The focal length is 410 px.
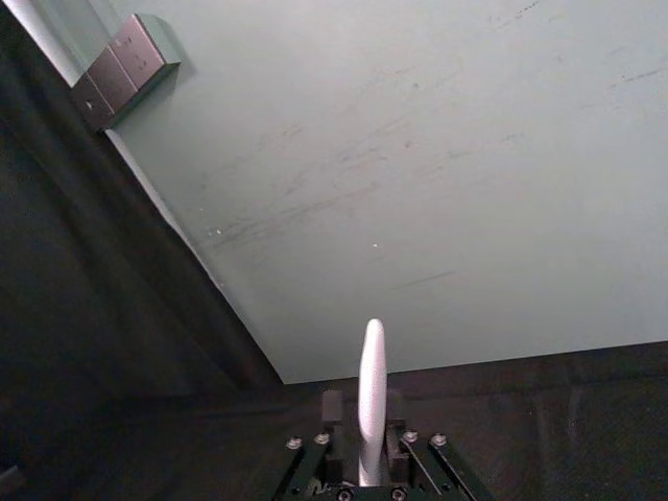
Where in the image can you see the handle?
[371,397]

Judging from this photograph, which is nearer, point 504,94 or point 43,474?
point 504,94

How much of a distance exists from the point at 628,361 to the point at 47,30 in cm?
103.9

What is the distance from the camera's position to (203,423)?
0.56m

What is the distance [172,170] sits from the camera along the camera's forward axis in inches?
33.55

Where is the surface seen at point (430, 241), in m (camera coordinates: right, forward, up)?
(0.163, 0.692, 0.017)

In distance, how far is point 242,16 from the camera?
25.06 inches

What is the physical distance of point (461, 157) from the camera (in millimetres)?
607

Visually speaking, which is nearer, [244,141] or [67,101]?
[244,141]

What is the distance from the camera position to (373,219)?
71.8 centimetres

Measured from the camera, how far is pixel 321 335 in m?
0.91

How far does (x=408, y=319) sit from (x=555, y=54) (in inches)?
19.26

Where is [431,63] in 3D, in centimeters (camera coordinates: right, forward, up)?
(13.5, 56.4, 26.0)

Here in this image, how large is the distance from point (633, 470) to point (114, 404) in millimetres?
858

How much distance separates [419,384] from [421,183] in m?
0.35

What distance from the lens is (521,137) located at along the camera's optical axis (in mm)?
562

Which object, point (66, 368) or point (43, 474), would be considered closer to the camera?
point (43, 474)

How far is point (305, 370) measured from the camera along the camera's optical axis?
98.7 centimetres
